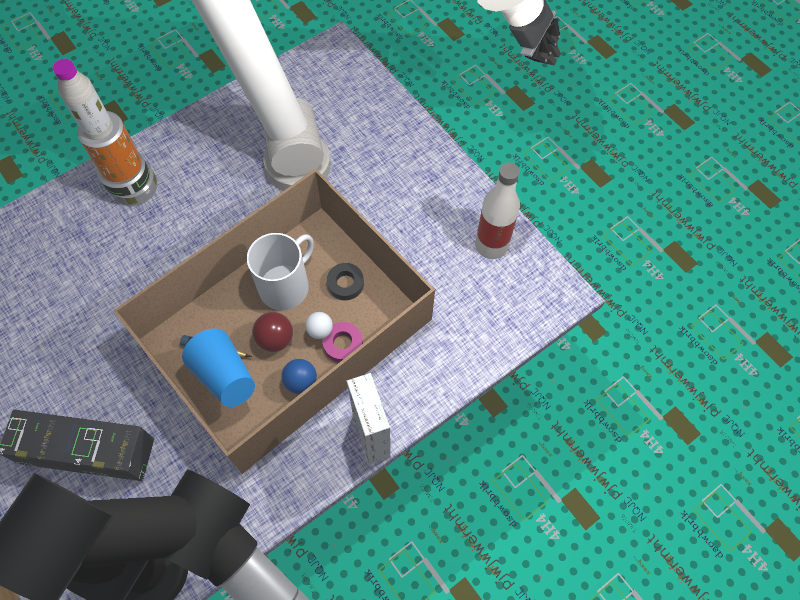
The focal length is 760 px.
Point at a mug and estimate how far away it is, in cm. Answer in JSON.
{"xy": [277, 264], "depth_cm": 132.8}
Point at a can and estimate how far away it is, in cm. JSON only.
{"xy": [113, 152], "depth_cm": 125.5}
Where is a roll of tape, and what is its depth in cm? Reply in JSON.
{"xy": [349, 290], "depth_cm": 130.0}
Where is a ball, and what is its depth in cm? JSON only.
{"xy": [319, 325], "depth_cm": 122.8}
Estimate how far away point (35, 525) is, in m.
0.743
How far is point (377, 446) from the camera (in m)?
1.115
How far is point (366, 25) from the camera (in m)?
2.519
